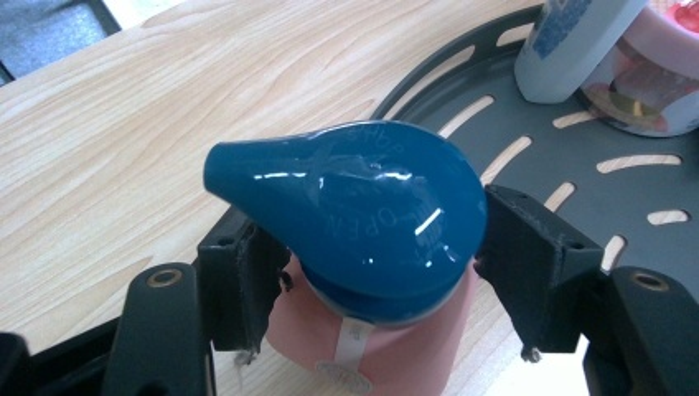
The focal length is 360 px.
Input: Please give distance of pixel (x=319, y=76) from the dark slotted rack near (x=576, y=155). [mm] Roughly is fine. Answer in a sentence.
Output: I'd say 186 millimetres.
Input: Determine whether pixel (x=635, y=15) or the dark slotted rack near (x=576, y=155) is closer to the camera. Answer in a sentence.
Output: I'd say pixel (x=635, y=15).
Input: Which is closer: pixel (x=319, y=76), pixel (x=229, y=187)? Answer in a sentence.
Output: The nearer one is pixel (x=229, y=187).
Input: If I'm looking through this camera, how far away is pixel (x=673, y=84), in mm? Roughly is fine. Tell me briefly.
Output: About 201 millimetres.
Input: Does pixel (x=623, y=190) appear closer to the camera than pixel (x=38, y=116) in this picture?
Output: yes
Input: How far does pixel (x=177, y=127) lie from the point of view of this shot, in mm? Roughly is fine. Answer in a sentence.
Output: It's about 250 millimetres away.
